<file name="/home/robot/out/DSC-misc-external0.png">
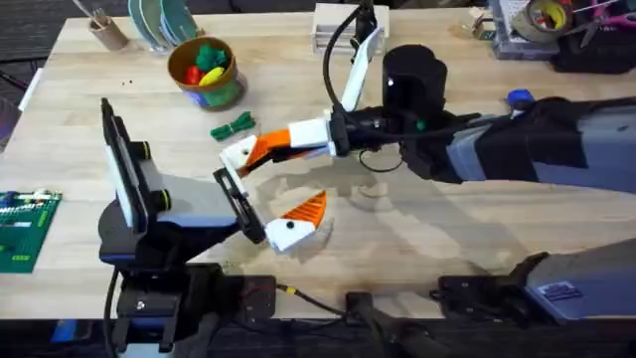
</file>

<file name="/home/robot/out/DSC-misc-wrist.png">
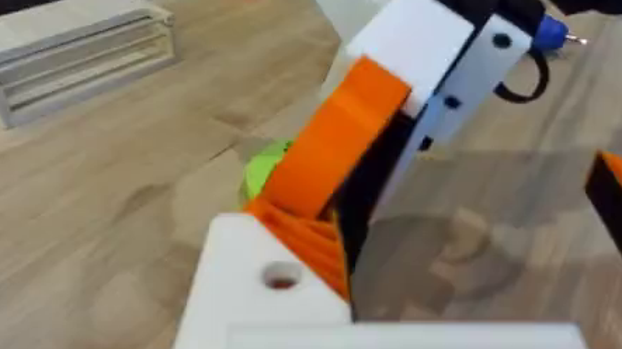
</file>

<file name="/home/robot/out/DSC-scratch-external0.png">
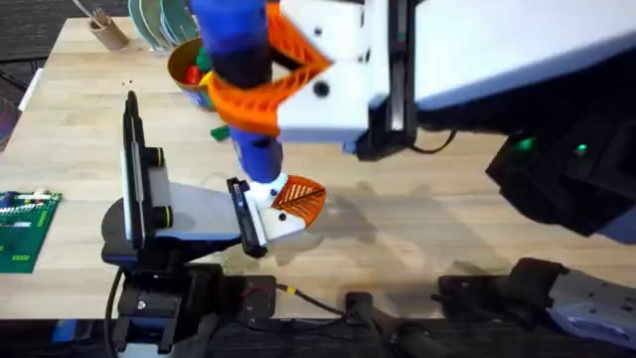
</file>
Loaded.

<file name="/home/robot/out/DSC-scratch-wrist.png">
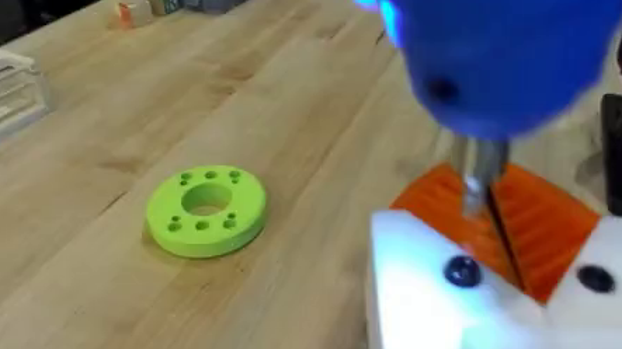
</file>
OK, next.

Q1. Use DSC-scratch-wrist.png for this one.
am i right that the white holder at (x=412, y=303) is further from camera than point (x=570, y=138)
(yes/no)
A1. No.

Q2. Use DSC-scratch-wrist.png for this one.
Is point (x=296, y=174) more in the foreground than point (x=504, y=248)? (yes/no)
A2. No.

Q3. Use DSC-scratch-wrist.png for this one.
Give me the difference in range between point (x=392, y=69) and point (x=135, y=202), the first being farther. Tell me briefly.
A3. Around 174 mm, I think.

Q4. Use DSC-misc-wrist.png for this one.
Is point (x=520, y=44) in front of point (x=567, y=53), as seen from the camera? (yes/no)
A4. Yes.

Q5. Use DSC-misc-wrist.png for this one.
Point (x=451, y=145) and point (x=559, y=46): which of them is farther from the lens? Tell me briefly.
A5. Point (x=559, y=46) is further away.

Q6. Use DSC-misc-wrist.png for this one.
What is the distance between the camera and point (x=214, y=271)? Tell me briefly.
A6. Approximately 120 mm.

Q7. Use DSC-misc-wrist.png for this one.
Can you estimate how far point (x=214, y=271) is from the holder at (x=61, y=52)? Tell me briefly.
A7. ~444 mm

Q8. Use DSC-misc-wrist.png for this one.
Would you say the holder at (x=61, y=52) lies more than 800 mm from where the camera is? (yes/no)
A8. No.

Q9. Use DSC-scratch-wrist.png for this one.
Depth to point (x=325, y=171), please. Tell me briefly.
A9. It's 453 mm away.

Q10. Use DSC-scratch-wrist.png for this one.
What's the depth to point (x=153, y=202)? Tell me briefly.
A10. Roughly 396 mm.

